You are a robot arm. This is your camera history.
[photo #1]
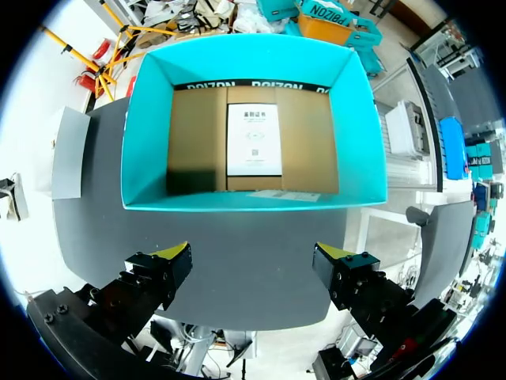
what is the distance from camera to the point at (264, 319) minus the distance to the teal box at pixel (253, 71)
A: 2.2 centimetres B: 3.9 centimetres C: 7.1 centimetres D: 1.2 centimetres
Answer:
C
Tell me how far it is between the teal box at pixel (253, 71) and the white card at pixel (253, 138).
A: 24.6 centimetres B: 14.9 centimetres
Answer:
B
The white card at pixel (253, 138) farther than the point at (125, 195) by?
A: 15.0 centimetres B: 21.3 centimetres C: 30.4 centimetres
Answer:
A
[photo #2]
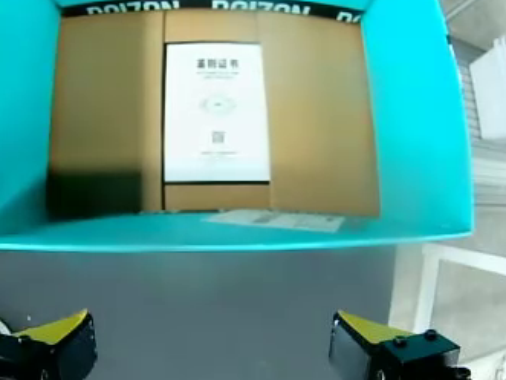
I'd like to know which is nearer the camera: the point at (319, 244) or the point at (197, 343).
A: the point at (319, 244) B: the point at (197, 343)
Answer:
A
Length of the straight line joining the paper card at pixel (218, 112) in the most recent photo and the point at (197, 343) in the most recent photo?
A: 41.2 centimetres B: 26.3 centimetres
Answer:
B
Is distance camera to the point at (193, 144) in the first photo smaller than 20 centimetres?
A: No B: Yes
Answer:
A
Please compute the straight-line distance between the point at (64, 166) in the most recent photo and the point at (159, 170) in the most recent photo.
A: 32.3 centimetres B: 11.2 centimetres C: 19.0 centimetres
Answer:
B
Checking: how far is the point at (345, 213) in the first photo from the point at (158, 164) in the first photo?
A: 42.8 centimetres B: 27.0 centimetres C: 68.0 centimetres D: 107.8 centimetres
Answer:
A
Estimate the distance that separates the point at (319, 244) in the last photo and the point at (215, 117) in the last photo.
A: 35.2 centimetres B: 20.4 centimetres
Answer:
B
